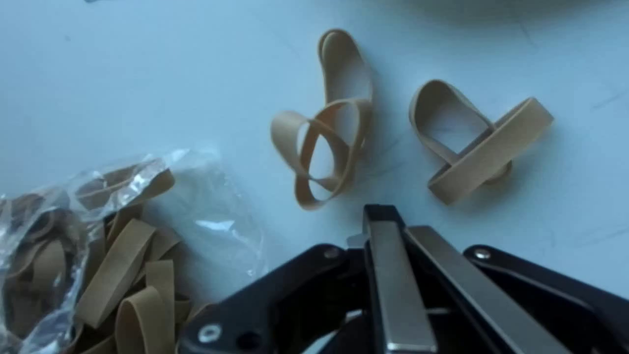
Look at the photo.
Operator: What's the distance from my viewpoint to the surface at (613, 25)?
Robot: approximately 139mm
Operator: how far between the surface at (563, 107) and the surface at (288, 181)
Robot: approximately 125mm
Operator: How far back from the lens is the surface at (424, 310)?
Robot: approximately 83mm
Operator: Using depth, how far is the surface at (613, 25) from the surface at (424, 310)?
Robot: approximately 138mm
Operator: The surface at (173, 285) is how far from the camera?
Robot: approximately 187mm
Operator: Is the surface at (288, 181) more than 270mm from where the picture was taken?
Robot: no
